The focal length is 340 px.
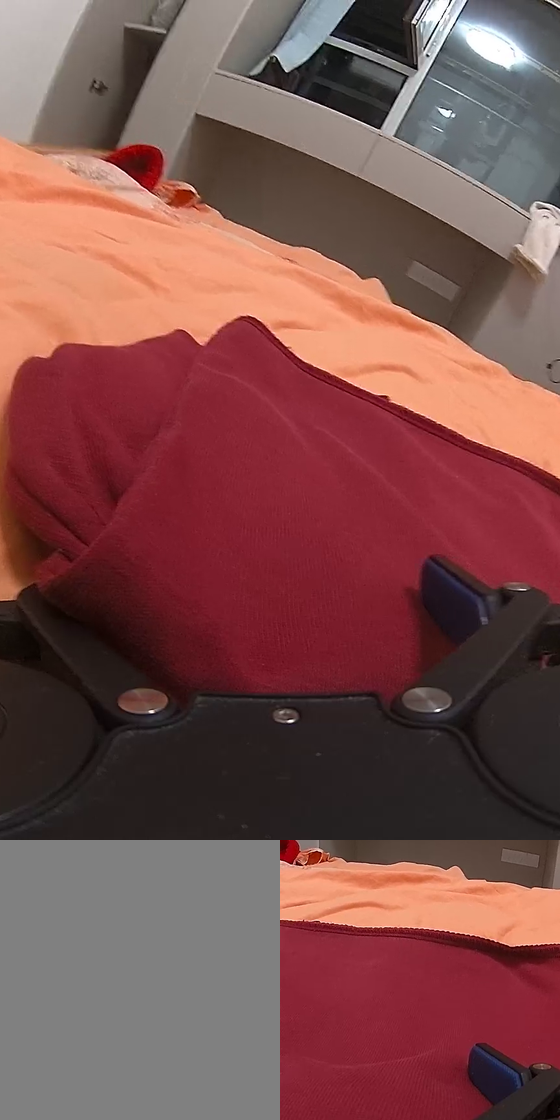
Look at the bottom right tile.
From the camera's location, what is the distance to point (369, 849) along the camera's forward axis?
7.207ft

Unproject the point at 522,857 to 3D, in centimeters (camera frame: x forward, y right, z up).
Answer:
(200.1, 68.5, 76.7)

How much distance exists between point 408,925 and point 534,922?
182 millimetres

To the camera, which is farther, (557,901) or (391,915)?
(557,901)

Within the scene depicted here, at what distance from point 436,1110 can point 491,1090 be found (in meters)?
0.022

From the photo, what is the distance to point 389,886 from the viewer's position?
1.783 ft

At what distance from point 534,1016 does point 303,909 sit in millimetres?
333

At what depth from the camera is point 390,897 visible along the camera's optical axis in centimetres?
47.0

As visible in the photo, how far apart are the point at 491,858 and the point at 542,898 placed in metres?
1.650

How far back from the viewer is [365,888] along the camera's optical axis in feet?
1.767

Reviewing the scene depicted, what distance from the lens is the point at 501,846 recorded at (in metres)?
2.003

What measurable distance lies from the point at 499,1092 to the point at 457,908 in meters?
0.372

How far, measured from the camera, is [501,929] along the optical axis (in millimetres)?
398

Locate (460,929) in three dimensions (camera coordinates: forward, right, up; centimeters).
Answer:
(38.4, 4.7, 5.7)

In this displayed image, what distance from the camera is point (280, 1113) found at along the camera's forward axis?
10.7 centimetres

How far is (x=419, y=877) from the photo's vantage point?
1.873ft

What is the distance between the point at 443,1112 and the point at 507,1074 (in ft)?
0.101

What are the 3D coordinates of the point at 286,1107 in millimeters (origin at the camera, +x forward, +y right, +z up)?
(110, -47, -47)

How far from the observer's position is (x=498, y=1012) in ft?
0.605
